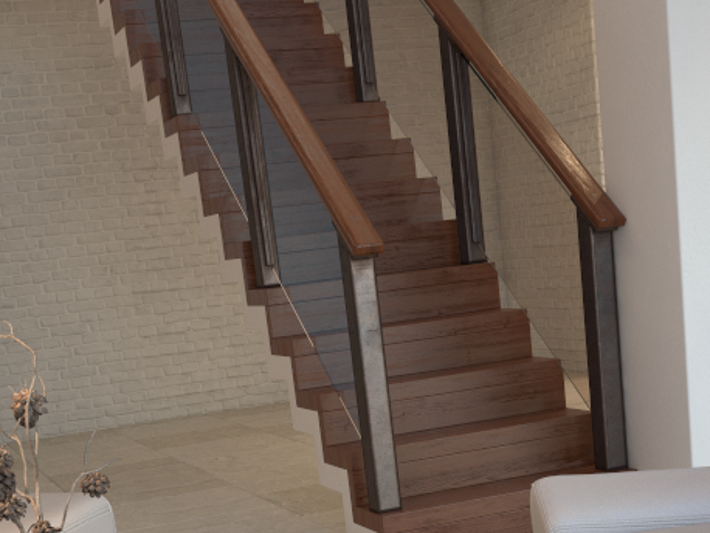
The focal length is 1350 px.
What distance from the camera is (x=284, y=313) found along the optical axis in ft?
17.8

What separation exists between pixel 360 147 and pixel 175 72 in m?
0.87

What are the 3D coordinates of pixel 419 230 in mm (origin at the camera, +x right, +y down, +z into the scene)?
(273, -142, 5898)

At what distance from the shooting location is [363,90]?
6708 millimetres

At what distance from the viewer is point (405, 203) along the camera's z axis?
20.2 feet

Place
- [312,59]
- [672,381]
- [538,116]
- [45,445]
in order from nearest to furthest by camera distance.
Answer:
[672,381], [538,116], [312,59], [45,445]

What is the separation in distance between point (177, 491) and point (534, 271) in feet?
7.18

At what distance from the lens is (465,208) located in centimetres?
577

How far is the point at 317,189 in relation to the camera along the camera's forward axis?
15.4 ft

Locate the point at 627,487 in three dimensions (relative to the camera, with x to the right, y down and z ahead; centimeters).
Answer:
(56, 45, 276)

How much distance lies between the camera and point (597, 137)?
9297mm

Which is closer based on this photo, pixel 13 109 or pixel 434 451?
pixel 434 451

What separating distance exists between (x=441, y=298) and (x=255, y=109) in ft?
3.39

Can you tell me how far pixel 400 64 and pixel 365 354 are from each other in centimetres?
215

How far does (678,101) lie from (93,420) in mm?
6084

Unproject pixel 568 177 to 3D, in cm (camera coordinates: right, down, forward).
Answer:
(75, -30, 493)

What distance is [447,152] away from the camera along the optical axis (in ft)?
19.6

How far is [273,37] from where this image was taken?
7.02 meters

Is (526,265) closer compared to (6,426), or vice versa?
(526,265)

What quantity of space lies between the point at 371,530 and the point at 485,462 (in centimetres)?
55

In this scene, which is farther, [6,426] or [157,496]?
[6,426]

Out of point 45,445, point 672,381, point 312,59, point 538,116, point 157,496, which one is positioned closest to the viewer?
point 672,381

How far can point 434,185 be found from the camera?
20.3ft
